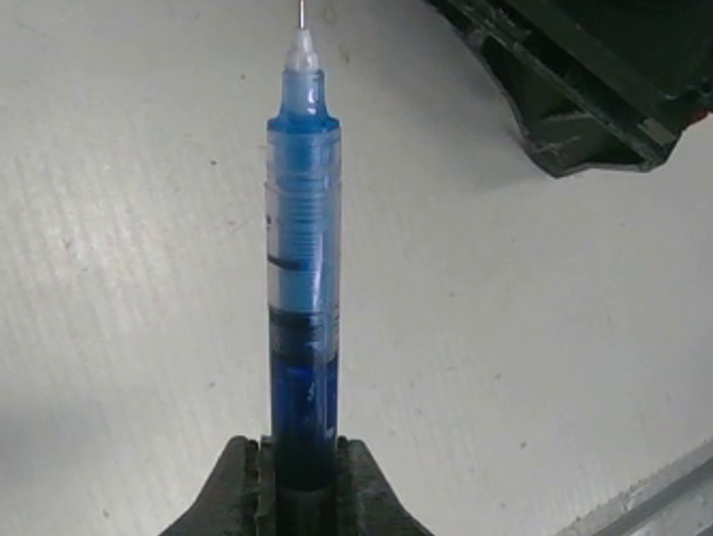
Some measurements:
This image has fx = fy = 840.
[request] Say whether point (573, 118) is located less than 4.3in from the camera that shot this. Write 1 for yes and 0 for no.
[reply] 0
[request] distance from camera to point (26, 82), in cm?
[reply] Approx. 21.7cm
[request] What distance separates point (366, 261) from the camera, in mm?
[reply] Approx. 272mm
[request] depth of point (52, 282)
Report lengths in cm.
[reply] Approx. 21.9cm
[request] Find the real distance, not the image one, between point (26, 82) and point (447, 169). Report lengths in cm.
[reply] Approx. 13.8cm
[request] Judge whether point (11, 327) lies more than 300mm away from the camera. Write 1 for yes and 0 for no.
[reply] 0
